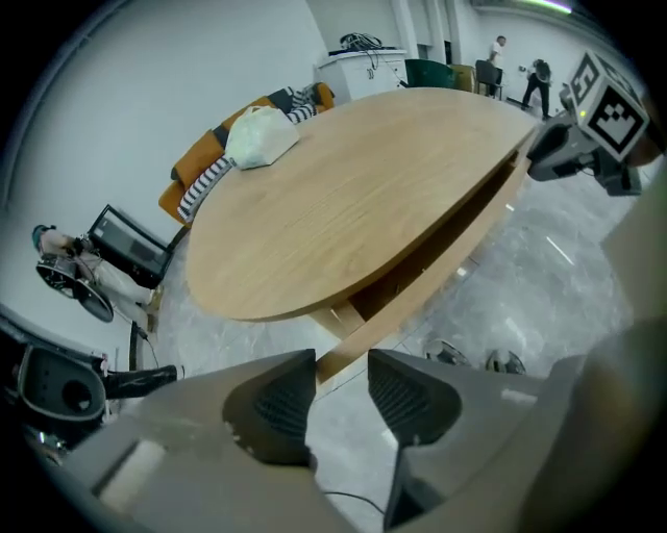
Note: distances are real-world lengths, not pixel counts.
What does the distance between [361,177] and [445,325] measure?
0.499 meters

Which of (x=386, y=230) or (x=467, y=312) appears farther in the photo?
(x=467, y=312)

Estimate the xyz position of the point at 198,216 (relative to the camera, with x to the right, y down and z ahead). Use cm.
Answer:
(-28.3, -11.2, 24.8)

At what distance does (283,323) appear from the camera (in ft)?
1.945

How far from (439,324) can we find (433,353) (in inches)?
4.11

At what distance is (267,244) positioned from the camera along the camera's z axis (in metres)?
0.130

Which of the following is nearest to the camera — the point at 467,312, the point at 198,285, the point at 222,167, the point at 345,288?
the point at 345,288

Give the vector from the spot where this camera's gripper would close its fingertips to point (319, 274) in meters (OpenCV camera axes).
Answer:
(-0.020, -0.051, -0.009)

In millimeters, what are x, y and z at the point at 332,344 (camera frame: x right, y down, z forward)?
(-16, 250, 505)

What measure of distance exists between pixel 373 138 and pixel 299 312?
0.228 meters

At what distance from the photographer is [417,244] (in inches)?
3.78

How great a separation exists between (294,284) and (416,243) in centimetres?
8.5

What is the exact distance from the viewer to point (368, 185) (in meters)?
0.126

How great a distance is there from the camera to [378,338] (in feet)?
0.316

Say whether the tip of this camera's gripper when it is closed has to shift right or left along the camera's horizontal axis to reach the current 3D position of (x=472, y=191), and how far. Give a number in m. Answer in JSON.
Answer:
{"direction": "right", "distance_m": 0.104}

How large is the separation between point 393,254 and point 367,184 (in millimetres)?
75

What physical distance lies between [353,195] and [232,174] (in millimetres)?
346

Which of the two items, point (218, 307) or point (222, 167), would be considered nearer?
point (218, 307)

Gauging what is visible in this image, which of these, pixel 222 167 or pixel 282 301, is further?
pixel 222 167

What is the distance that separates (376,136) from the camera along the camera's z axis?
0.561 feet

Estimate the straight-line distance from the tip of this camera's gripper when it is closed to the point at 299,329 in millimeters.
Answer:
509

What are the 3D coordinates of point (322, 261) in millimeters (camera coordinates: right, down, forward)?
(-10, -6, 104)

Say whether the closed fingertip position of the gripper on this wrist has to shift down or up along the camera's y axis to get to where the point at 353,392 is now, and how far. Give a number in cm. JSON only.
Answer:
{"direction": "down", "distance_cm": 32.2}

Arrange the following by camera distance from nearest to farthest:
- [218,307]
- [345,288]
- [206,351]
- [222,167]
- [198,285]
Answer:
[345,288], [218,307], [198,285], [206,351], [222,167]

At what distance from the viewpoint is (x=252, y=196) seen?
188 mm

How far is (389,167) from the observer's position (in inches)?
5.18

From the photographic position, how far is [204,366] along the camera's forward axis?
23.20 inches
